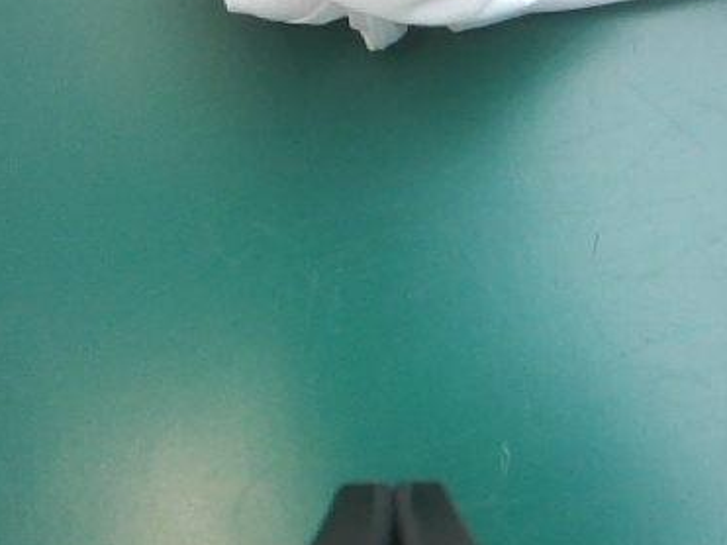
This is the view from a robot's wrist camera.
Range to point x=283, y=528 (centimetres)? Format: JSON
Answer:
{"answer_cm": 29.3}
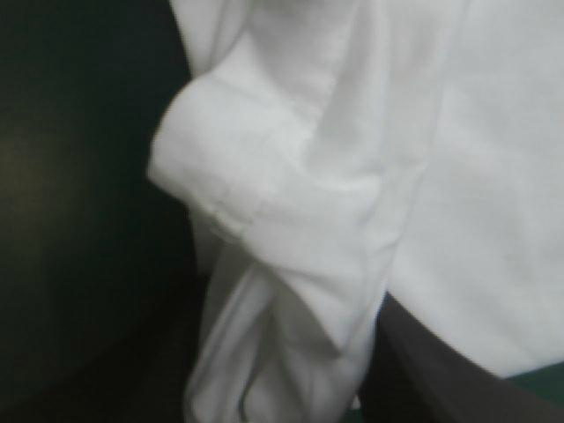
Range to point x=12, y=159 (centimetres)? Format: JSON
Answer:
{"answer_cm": 10.2}
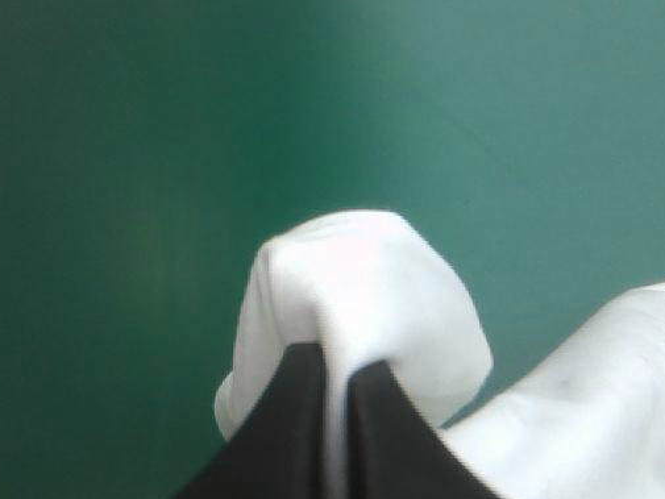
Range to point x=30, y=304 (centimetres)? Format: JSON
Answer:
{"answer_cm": 42.6}
